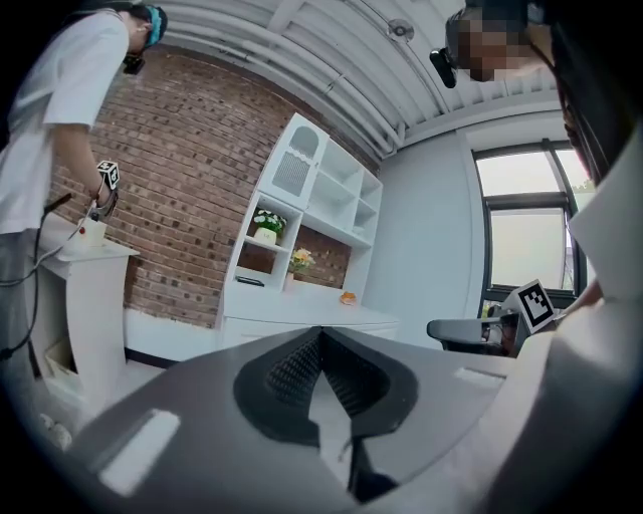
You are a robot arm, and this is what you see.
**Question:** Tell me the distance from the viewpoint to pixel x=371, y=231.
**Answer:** 131.3 cm.

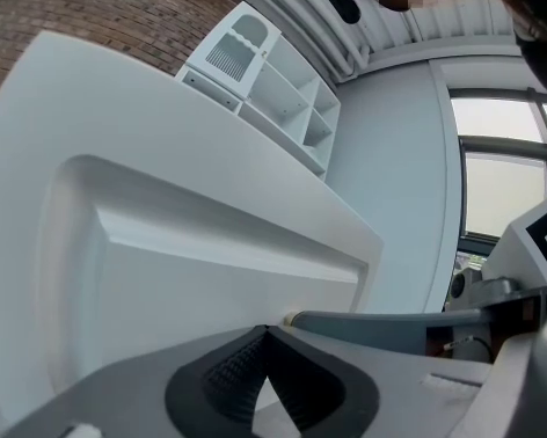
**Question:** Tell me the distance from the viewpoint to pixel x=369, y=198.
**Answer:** 122.9 cm.

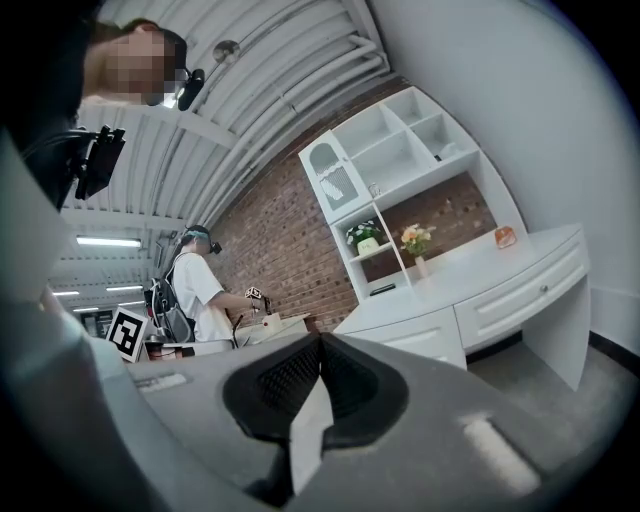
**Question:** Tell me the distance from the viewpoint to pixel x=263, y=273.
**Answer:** 164.7 cm.

